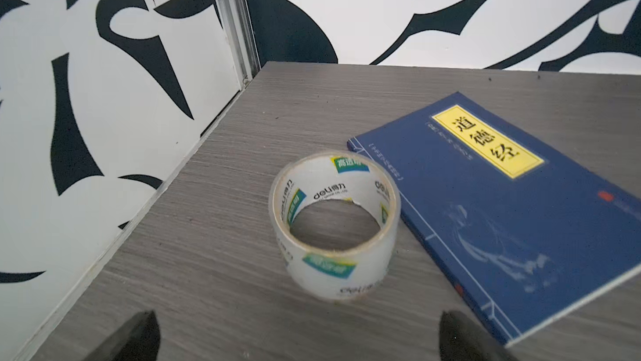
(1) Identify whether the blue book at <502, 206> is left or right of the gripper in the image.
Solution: Right
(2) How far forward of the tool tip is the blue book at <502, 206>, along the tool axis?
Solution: 11.3 centimetres
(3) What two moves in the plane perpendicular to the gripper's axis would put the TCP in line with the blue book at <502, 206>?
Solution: 15.2 centimetres to the right and 3.5 centimetres down
